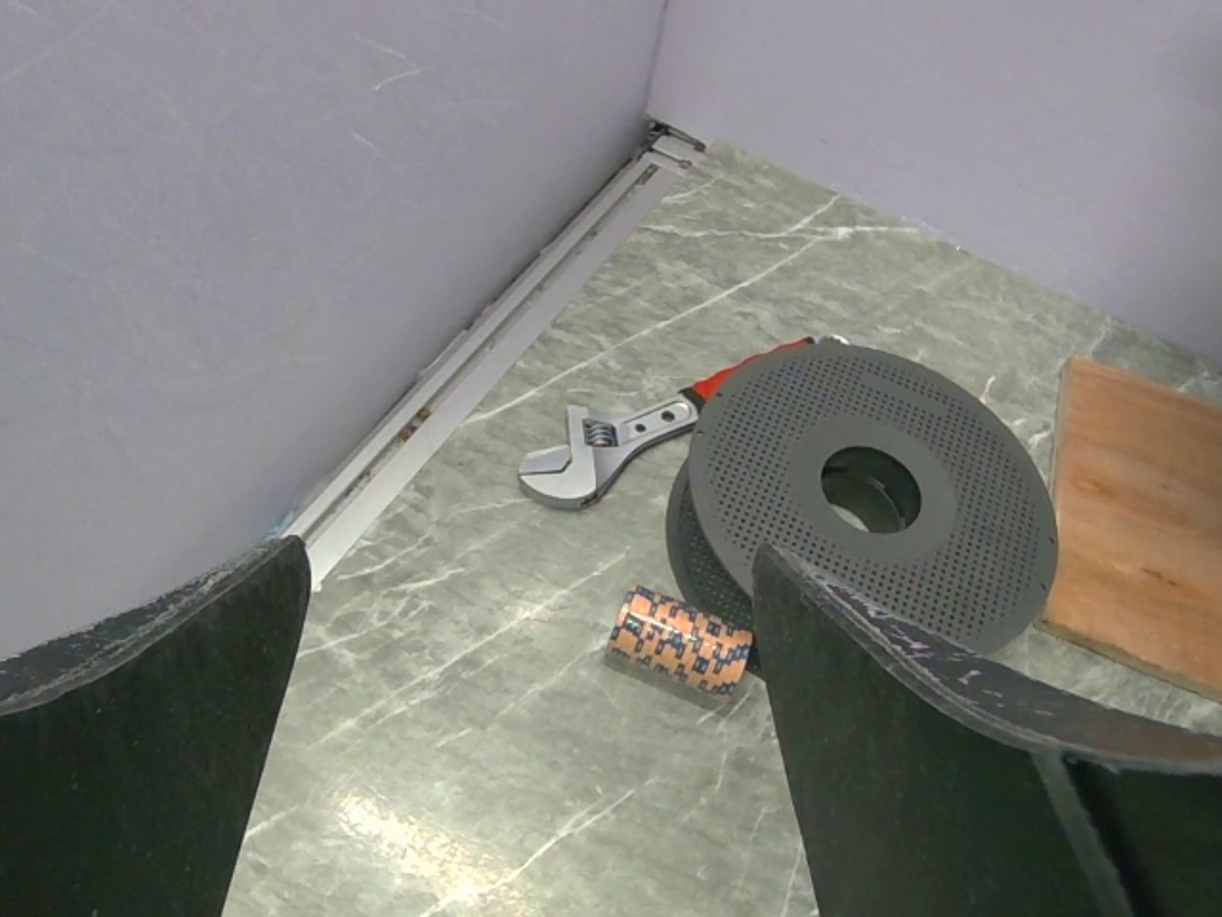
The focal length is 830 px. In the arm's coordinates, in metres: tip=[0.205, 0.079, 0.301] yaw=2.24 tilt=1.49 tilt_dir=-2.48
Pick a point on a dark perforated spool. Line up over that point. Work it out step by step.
Dark perforated spool: pixel (829, 396)
Going straight down, the gripper lands at: (480, 850)
Error right in the image ≈ 0.182 m
Error up in the image ≈ 0.231 m
Image right, in the arm's axes = (cos(yaw), sin(yaw)) = (cos(2.24), sin(2.24)) = (-0.620, 0.784)
Image up, in the arm's axes = (-sin(yaw), cos(yaw)) = (-0.784, -0.620)
Move = error right × image right + error up × image up = 0.182 × (-0.620, 0.784) + 0.231 × (-0.784, -0.620) = (-0.294, -0.001) m
New position = tip + move = (0.205, 0.079) + (-0.294, -0.001) = (-0.089, 0.078) m
Length of the move = √((-0.294)² + (-0.001)²) = 0.294 m
Lined up already (within 0.02 m)? 0.294 ≥ 0.02, so no
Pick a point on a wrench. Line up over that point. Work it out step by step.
Wrench: pixel (566, 472)
Going straight down, the gripper lands at: (480, 850)
Error right in the image ≈ 0.036 m
Error up in the image ≈ 0.205 m
Image right, in the arm's axes = (cos(yaw), sin(yaw)) = (cos(2.24), sin(2.24)) = (-0.620, 0.784)
Image up, in the arm's axes = (-sin(yaw), cos(yaw)) = (-0.784, -0.620)
Move = error right × image right + error up × image up = 0.036 × (-0.620, 0.784) + 0.205 × (-0.784, -0.620) = (-0.183, -0.099) m
New position = tip + move = (0.205, 0.079) + (-0.183, -0.099) = (0.022, -0.020) m
Length of the move = √((-0.183)² + (-0.099)²) = 0.208 m
Lined up already (within 0.02 m)? 0.208 ≥ 0.02, so no
